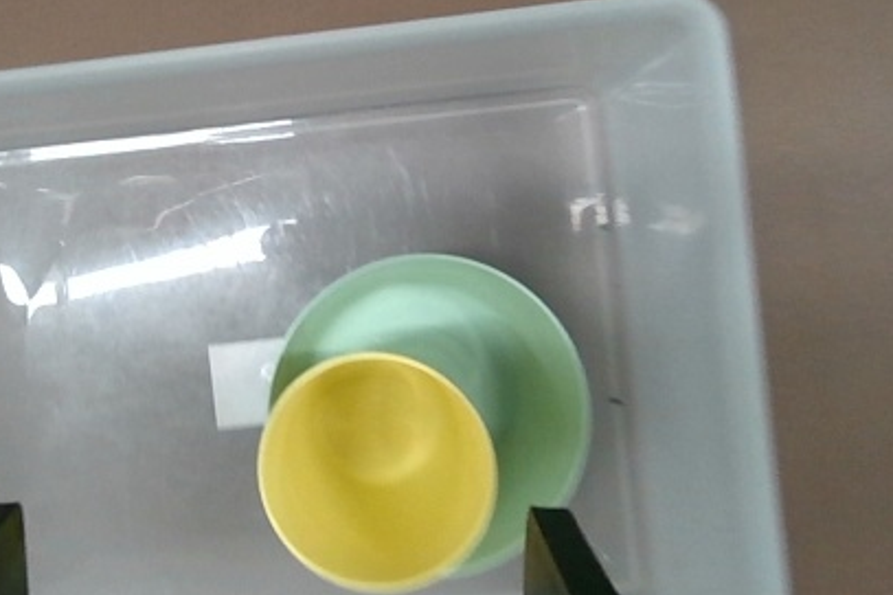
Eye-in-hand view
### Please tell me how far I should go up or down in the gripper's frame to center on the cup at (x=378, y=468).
4.1 cm down

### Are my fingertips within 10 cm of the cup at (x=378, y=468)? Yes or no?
no

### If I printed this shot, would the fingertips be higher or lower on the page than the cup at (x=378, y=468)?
lower

